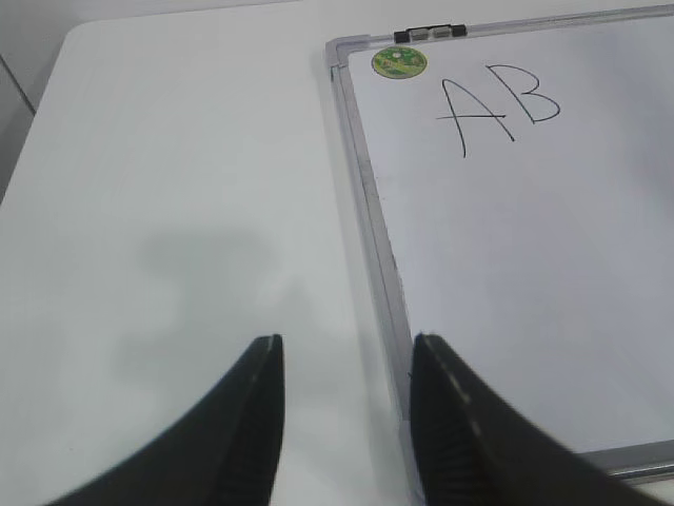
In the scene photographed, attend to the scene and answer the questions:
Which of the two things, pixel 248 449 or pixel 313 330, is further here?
pixel 313 330

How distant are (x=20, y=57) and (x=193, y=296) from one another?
1.411 ft

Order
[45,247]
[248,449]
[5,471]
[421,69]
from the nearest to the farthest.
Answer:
[248,449] → [5,471] → [45,247] → [421,69]

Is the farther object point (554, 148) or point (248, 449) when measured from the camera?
point (554, 148)

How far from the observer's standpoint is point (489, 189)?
425mm

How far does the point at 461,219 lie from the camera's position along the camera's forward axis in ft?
1.335

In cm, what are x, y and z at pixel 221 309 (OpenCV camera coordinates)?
(-8.2, 5.2, 36.9)

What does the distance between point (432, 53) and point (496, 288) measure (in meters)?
0.286

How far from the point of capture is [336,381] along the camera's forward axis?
1.093 feet

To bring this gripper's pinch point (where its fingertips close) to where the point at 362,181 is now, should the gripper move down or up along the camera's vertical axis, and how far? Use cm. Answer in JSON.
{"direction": "up", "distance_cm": 8.1}

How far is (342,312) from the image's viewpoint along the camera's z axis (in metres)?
0.363

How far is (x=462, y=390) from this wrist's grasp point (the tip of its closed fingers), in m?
0.036

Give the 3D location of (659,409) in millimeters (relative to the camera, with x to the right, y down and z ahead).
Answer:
(193, 104, 313)

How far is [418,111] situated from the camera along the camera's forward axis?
48.7cm

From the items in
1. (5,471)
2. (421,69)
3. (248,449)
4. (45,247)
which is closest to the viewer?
(248,449)

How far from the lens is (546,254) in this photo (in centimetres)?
38.4

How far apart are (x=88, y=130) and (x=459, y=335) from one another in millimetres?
386

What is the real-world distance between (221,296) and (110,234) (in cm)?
11.4

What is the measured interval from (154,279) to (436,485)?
0.330m

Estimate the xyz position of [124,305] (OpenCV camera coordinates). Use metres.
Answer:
(-0.153, 0.050, 0.375)

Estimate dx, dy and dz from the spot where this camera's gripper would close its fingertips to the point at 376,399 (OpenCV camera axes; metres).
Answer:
(0.022, 0.067, 0.205)

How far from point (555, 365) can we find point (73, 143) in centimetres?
44.4

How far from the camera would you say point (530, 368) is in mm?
331

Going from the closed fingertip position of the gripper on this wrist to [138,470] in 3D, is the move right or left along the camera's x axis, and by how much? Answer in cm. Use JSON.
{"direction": "left", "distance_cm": 2.8}

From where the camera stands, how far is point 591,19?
56.4cm

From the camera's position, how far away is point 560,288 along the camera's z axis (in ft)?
1.201
